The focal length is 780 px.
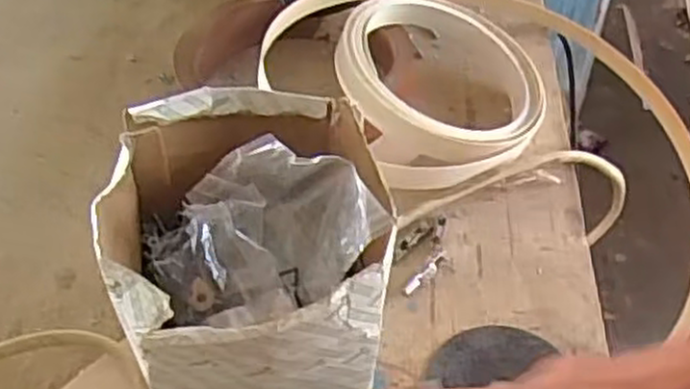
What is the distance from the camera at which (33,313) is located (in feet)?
1.599

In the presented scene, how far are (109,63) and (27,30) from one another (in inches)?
4.05

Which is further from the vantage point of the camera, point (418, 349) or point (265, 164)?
point (418, 349)

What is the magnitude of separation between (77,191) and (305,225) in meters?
0.231

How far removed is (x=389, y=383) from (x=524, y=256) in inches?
5.35

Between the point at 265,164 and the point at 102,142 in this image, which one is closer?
the point at 265,164

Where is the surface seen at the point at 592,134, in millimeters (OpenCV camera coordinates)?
(563, -137, 1767)

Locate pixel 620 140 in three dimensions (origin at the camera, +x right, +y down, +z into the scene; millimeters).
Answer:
(616, -122, 1736)

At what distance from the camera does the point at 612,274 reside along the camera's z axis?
1499mm

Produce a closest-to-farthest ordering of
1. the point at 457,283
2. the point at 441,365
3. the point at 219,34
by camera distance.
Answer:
the point at 441,365
the point at 457,283
the point at 219,34

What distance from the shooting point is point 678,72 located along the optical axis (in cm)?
198.9

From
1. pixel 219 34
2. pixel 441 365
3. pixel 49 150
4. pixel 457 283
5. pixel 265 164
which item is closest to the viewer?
pixel 265 164

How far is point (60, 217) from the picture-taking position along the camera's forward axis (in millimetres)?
545

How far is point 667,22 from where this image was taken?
2100 millimetres

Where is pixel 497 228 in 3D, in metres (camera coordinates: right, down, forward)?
(0.106, 0.024, 0.540)

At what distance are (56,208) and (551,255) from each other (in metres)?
0.346

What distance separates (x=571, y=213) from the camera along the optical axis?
0.550 metres

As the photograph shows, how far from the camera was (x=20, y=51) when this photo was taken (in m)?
0.690

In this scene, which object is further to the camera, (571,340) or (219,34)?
(219,34)

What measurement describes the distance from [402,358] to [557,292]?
11.3cm

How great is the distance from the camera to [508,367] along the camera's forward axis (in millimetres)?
462

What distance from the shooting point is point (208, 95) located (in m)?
0.431

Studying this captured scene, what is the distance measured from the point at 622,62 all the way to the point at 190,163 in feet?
1.408
